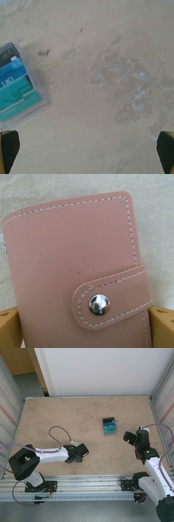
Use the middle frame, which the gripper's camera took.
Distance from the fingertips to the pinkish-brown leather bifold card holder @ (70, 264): 0.04 m.
